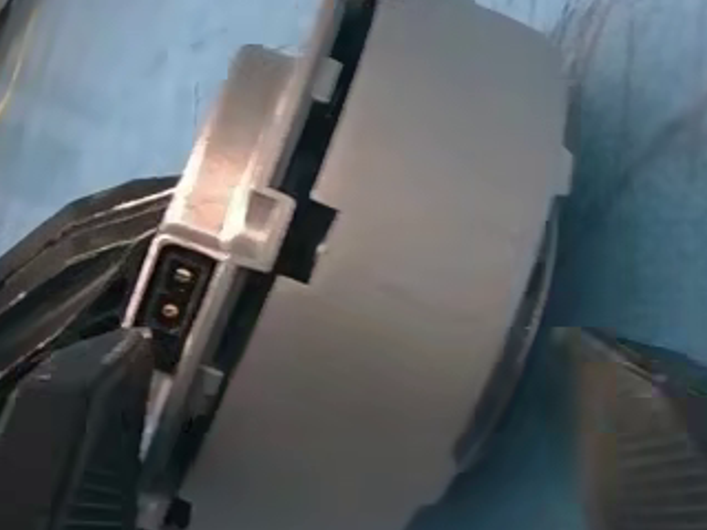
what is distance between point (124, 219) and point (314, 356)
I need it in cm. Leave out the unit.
5.9
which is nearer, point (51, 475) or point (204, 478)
point (51, 475)
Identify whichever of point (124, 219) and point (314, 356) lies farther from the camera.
point (124, 219)
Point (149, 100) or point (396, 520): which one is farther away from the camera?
point (149, 100)
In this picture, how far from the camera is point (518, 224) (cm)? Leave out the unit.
10.5
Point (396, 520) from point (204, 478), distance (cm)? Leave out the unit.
2.5
